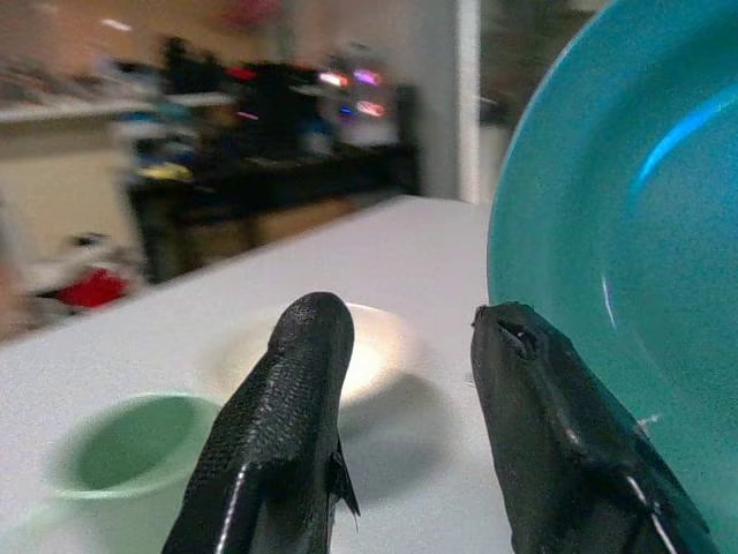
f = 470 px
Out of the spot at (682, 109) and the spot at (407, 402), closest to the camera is the spot at (682, 109).
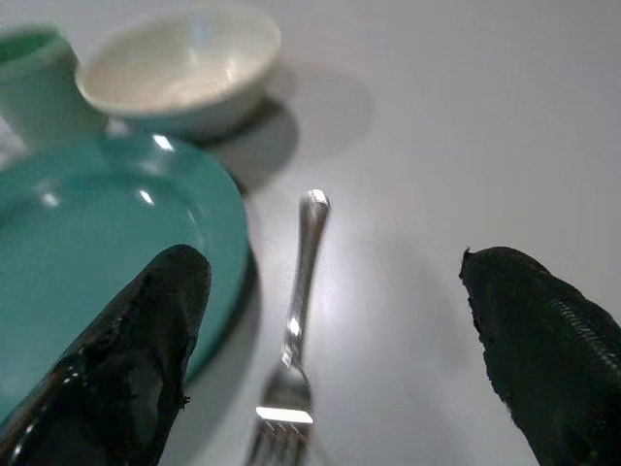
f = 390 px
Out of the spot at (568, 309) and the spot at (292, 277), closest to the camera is the spot at (568, 309).
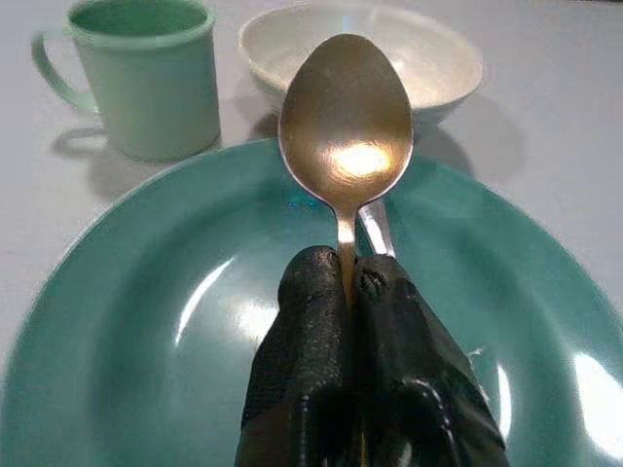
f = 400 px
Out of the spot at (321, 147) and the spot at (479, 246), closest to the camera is the spot at (321, 147).
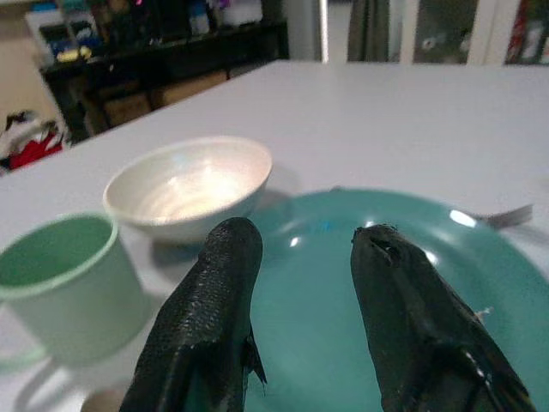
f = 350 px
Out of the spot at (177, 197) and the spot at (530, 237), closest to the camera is the spot at (530, 237).
